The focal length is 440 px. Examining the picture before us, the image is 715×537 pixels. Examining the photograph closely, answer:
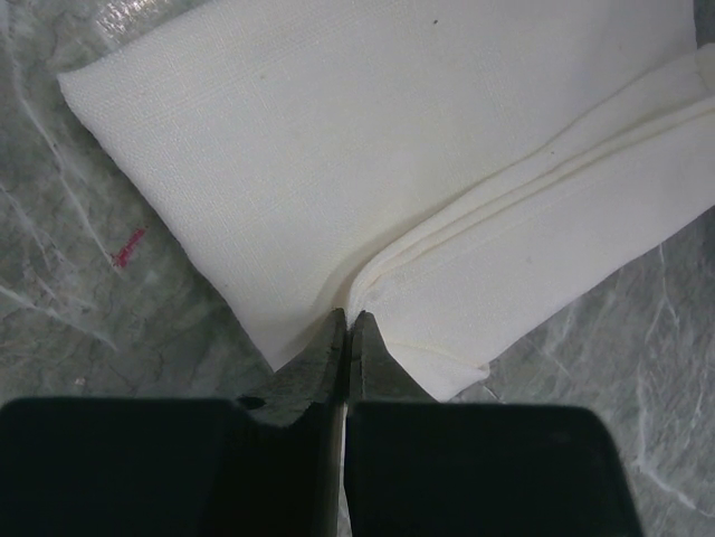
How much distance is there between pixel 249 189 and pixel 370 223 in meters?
0.04

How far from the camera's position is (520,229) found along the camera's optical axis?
182 mm

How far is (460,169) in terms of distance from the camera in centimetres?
17.3

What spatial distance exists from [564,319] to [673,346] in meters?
0.10

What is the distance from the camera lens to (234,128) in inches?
5.40

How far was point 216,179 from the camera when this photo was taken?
138 mm

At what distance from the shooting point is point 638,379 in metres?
0.26

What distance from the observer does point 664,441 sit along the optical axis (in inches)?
11.35

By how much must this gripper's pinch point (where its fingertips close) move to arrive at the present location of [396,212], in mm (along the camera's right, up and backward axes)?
(17, 39, -17)

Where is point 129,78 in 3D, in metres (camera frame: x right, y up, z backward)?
(-0.067, 0.053, -0.123)

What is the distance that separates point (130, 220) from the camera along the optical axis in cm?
14.0

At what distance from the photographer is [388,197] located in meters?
0.16

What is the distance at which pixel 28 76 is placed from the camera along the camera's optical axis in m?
0.12

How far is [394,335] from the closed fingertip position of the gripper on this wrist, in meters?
0.03

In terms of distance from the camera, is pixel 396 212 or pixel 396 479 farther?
pixel 396 212

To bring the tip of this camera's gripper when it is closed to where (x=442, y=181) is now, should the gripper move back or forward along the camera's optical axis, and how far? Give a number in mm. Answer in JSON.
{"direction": "forward", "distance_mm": 22}

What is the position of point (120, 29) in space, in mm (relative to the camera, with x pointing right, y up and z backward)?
(-72, 69, -128)

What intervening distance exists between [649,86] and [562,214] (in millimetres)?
74

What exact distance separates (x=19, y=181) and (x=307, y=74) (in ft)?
0.30

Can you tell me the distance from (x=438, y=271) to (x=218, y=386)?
0.09 meters

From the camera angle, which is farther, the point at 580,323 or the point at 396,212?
the point at 580,323

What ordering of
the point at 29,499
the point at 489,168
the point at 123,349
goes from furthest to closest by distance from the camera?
the point at 489,168
the point at 123,349
the point at 29,499

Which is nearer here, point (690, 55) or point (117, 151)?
point (117, 151)

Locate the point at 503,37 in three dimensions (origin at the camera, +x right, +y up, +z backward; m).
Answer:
(0.053, 0.088, -0.168)

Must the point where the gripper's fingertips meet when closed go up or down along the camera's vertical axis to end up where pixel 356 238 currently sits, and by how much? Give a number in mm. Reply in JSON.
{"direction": "up", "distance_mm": 28}

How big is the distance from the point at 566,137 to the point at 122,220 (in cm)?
17.5

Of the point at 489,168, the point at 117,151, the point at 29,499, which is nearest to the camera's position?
the point at 29,499
